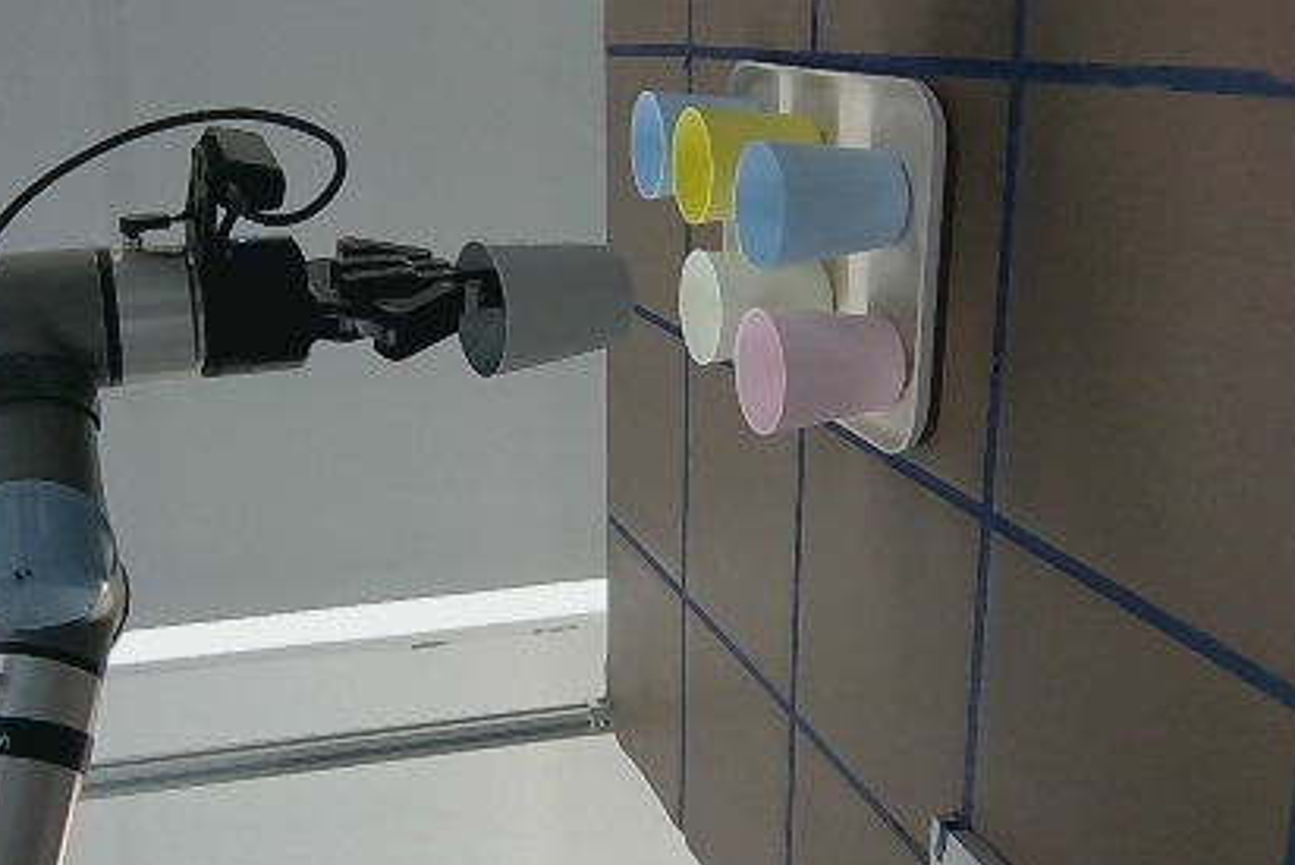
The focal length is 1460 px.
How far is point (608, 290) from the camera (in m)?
0.783
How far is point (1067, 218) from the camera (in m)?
0.706
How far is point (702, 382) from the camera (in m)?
1.219
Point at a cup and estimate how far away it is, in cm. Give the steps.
Pixel: (809, 369)
Endpoints: (737, 371), (906, 371)
Span in the image = 906 - 737 = 169 px
Actual span ≈ 9.9 cm
Depth = focal length · actual span / span in the image = 1460 · 9.9 / 169 = 85.5 cm
